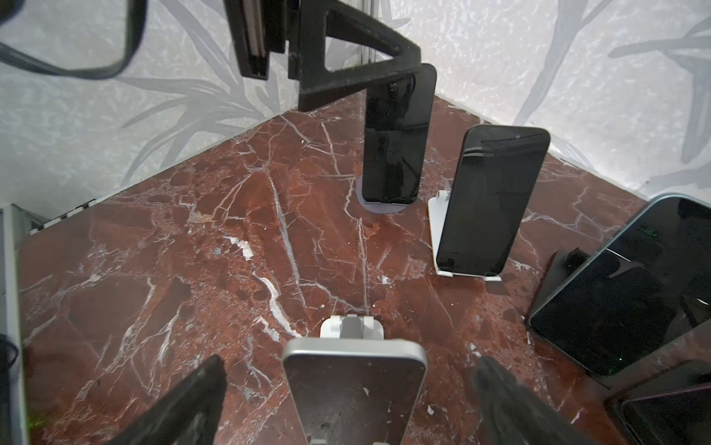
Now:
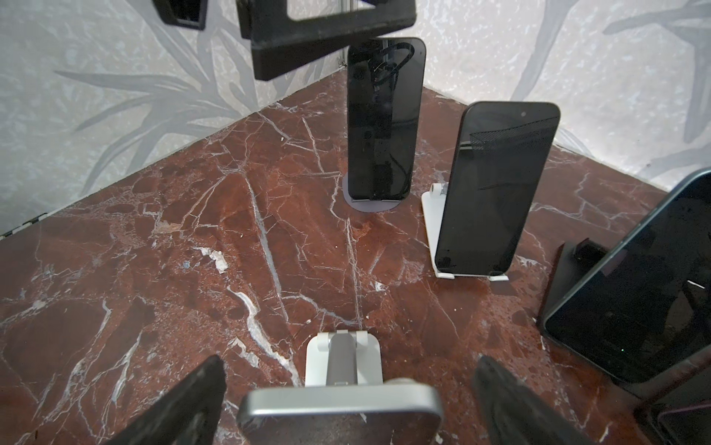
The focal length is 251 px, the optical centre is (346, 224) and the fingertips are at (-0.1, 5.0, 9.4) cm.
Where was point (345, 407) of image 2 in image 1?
[358, 353]
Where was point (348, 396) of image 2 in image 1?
[358, 346]
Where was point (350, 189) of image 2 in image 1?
[363, 192]
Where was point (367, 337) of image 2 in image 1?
[373, 322]
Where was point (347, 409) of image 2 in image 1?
[359, 354]
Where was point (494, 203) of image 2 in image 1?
[490, 211]
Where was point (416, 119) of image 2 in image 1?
[425, 133]
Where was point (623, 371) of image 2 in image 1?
[596, 365]
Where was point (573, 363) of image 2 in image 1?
[554, 357]
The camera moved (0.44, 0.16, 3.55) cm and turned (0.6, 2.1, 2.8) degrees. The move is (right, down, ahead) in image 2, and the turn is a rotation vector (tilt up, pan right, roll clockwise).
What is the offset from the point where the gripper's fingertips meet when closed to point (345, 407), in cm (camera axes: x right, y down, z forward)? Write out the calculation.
Same point in image 1: (358, 353)
Lens distortion: small
Corrected for the turn = (358, 353) rotated by (-0.6, -2.1, -2.8) degrees = (355, 356)
Shift in y = 356 - 407 = -51 px
Pixels from centre = 356 - 224 = 132 px
Depth = (focal length * move down - pixels from centre * move ahead) / shift = (251 * 0.16 - 132 * 3.55) / (-51) = (40.16 - 468.6) / (-51) = -428.44 / (-51) = 8.4 cm
Right of the camera ~ 0.0 cm
Down from the camera ~ 5.8 cm
Offset = (right, down, depth) - fingertips = (0.0, 5.8, 8.4) - (-0.1, 5.0, 9.4) = (0.1, 0.8, -1.0) cm
Between the fingers? yes
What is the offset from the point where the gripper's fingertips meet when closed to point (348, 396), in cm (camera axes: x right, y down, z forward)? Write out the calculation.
Same point in image 1: (358, 346)
Lens distortion: small
Corrected for the turn = (358, 346) rotated by (-0.6, -2.1, -2.8) degrees = (355, 349)
Shift in y = 349 - 396 = -47 px
Pixels from centre = 349 - 224 = 125 px
Depth = (focal length * move down - pixels from centre * move ahead) / shift = (251 * 0.16 - 125 * 3.55) / (-47) = (40.16 - 443.75) / (-47) = -403.59 / (-47) = 8.6 cm
Right of the camera ~ 0.1 cm
Down from the camera ~ 5.5 cm
Offset = (right, down, depth) - fingertips = (0.1, 5.5, 8.6) - (-0.1, 5.0, 9.4) = (0.2, 0.5, -0.8) cm
Between the fingers? yes
